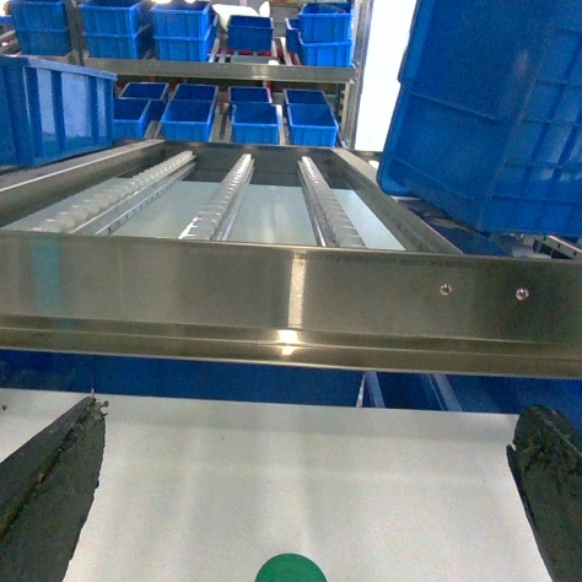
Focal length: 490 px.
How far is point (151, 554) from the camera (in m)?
0.332
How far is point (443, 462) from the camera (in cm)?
41.8
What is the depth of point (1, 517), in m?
0.069
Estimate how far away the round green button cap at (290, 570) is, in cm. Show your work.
True size ≈ 3.2 cm
Edges: (259, 570), (321, 570)
Size in pixels = 321 − 259 = 62 px
Distance from the camera = focal length × true size ÷ size in pixels = 490 × 3.2 ÷ 62 = 25.3 cm
